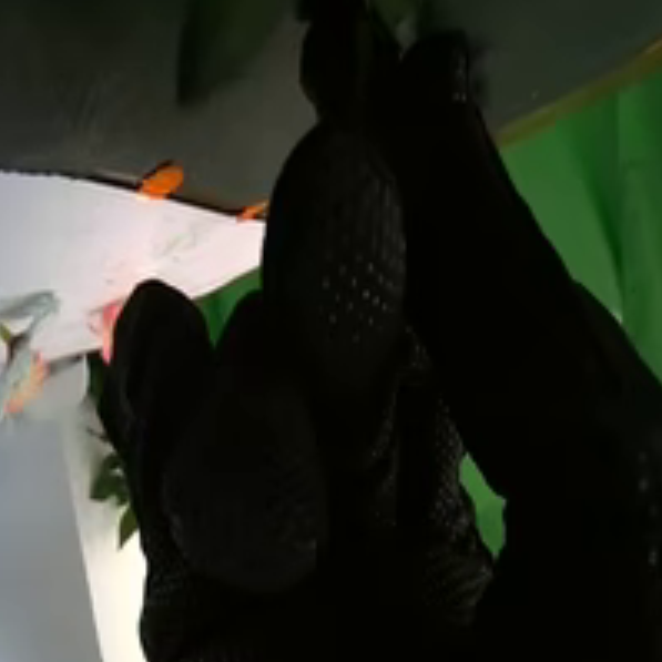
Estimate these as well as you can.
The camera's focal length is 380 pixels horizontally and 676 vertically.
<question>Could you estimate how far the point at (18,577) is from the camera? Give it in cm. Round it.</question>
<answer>273 centimetres</answer>
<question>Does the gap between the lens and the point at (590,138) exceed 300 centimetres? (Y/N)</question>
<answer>N</answer>
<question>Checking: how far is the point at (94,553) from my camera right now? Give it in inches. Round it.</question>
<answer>108 inches</answer>
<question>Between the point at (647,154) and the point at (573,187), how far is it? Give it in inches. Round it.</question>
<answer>8 inches</answer>
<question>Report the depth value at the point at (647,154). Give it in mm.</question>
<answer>1126 millimetres</answer>
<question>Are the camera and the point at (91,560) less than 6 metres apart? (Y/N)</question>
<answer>Y</answer>
